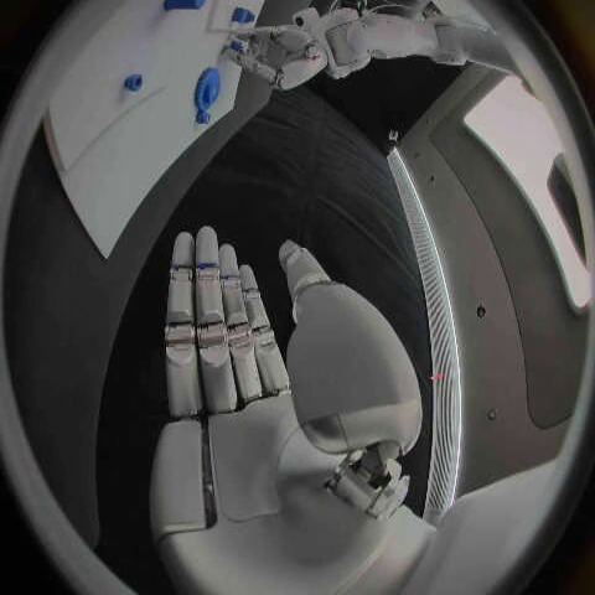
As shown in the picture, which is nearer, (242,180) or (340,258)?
(242,180)

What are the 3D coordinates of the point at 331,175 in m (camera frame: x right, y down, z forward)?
(0.322, -0.820, 1.232)

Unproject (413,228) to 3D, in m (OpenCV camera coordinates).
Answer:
(1.577, -0.724, 1.783)

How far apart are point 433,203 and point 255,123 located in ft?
6.79

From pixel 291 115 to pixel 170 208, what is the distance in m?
1.74

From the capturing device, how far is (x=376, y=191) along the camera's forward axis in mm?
1600

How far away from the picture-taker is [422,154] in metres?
1.68

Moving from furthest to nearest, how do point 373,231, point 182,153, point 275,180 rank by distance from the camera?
point 373,231
point 275,180
point 182,153

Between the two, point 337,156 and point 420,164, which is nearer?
point 337,156

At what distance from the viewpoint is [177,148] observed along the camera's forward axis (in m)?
0.18

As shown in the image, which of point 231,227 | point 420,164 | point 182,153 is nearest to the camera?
point 182,153

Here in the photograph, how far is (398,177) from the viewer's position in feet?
7.20

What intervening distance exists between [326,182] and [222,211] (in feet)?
2.75

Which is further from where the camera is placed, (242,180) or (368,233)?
(368,233)

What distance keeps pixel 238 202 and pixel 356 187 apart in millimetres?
1155

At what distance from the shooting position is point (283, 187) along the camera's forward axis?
36.42 inches

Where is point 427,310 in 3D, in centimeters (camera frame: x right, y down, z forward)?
(132.2, 10.3, 133.3)

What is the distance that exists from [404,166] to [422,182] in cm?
59.8

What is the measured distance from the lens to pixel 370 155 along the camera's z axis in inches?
78.79

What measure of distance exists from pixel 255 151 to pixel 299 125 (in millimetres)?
753

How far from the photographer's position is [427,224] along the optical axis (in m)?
1.56

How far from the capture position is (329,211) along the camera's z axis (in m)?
1.06

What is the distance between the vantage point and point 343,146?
1.61 m
